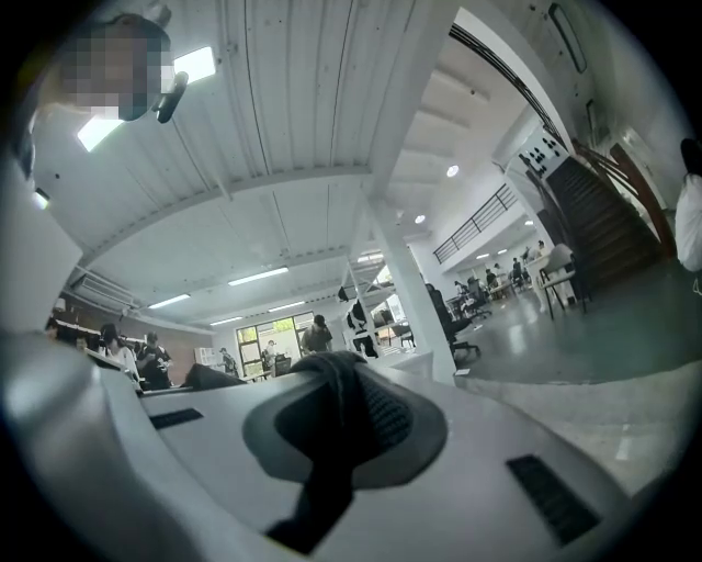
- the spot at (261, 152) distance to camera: 131 cm
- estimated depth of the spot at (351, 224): 297 cm
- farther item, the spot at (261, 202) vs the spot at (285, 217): the spot at (285, 217)
